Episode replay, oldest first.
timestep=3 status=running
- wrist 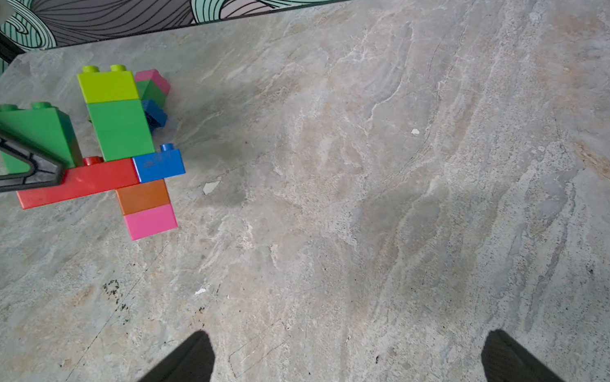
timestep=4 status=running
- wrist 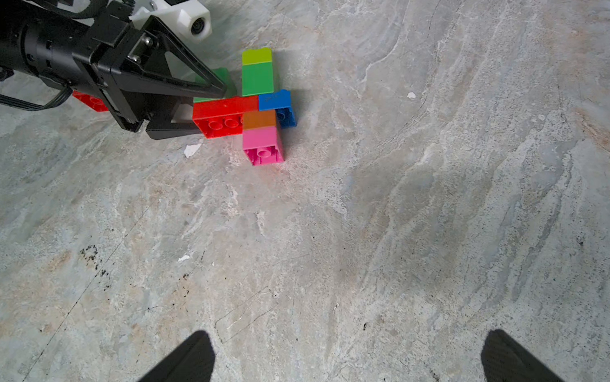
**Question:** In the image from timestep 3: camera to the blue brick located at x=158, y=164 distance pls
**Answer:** 231 millimetres

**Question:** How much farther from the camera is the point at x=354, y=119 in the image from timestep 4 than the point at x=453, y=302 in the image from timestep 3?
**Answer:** 72 millimetres

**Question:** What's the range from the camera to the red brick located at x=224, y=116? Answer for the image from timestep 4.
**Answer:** 293 millimetres

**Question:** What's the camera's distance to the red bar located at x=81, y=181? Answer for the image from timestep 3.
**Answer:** 215 millimetres

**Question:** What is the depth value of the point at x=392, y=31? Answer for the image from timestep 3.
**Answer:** 384 millimetres

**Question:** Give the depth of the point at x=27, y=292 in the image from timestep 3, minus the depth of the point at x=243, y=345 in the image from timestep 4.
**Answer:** 119 millimetres

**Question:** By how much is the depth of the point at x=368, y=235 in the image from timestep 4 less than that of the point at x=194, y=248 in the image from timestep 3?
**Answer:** 74 millimetres

